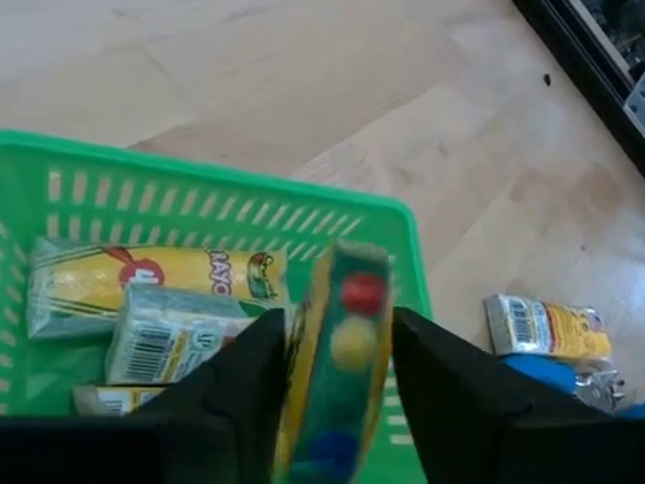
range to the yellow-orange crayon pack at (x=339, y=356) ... 8 centimetres
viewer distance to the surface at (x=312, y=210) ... 17 centimetres
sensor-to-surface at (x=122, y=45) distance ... 21 centimetres
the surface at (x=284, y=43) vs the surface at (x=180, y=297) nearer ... the surface at (x=180, y=297)
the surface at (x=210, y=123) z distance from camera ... 22 centimetres
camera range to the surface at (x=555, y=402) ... 6 centimetres
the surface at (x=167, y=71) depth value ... 22 centimetres
